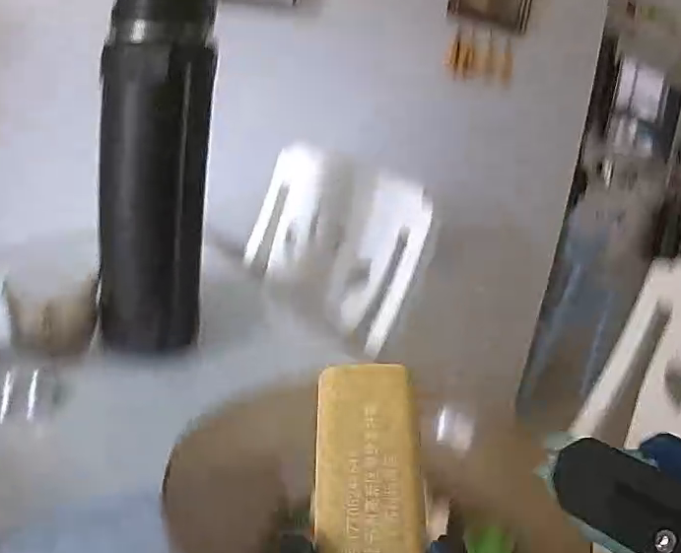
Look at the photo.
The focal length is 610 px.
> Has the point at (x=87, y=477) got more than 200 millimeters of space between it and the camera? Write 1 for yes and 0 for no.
1
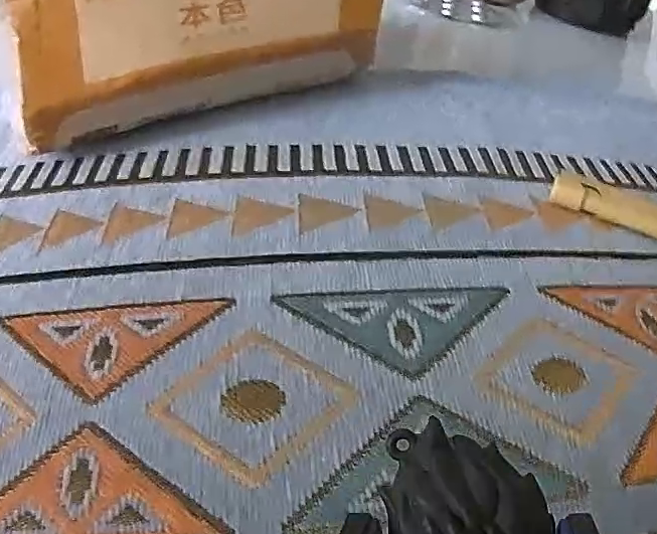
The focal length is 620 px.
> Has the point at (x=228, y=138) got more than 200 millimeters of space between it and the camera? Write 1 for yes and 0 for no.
1
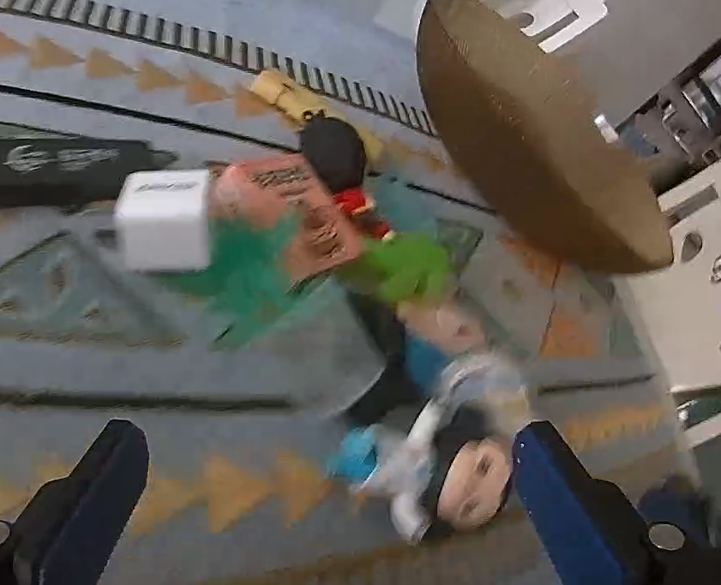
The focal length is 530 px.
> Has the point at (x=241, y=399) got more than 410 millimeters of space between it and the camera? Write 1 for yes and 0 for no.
0
